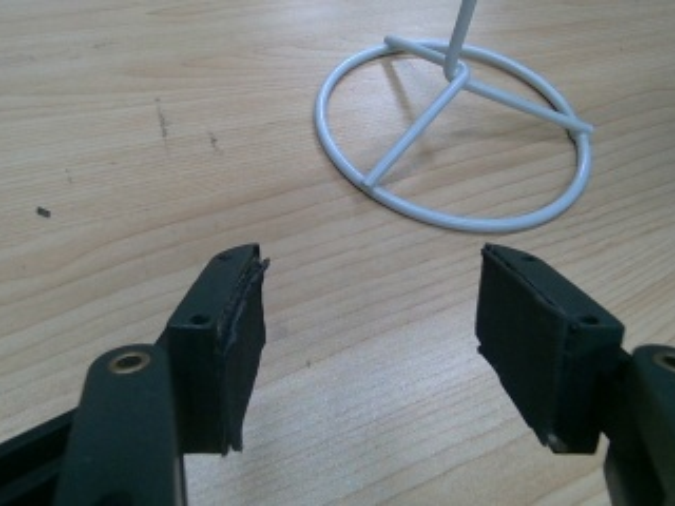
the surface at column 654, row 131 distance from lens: 25 centimetres
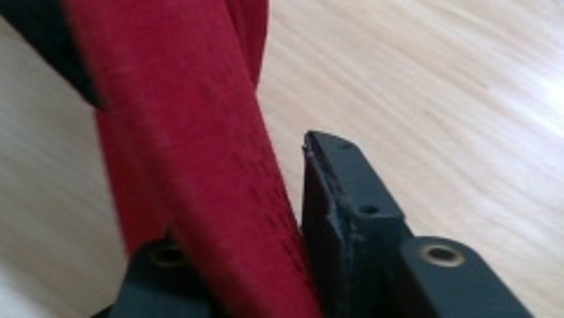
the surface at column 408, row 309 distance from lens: 7 centimetres
